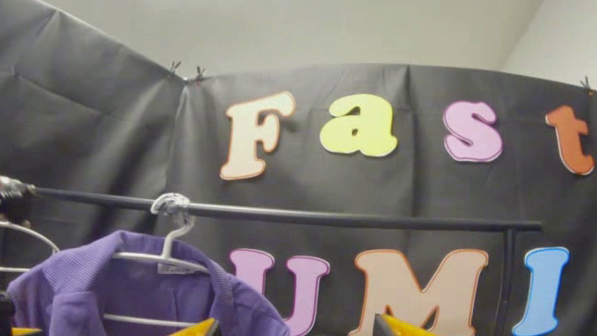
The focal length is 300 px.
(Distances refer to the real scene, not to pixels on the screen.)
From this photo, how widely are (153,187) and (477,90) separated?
1.195 metres

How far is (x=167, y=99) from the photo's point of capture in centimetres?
114.5

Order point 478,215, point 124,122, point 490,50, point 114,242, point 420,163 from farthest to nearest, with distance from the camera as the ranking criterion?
point 490,50 → point 124,122 → point 420,163 → point 478,215 → point 114,242

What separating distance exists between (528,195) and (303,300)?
0.722 metres

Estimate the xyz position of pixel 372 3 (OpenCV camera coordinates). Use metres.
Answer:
(0.383, -0.994, 1.300)

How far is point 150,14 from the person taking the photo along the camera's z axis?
134.0 cm

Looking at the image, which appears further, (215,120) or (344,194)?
(215,120)

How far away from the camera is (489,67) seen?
1.218 meters

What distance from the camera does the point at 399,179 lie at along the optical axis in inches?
31.07

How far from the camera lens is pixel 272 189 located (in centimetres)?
89.2

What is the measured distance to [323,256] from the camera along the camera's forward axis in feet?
2.450

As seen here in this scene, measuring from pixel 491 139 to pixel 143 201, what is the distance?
907 mm

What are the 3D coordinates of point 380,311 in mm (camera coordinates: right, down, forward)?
(207, 397, 632)

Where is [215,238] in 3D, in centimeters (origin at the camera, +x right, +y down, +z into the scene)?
(-26.3, 24.7, 88.0)

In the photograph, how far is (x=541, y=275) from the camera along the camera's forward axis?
0.498 meters

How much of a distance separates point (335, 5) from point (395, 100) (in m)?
0.847

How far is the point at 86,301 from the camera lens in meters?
0.204

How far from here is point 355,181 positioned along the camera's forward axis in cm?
82.1

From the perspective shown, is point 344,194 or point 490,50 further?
point 490,50

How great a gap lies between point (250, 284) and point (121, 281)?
1.823 feet

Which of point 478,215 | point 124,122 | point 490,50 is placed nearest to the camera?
point 478,215

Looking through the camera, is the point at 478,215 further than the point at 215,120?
No

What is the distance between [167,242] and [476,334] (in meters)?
0.742
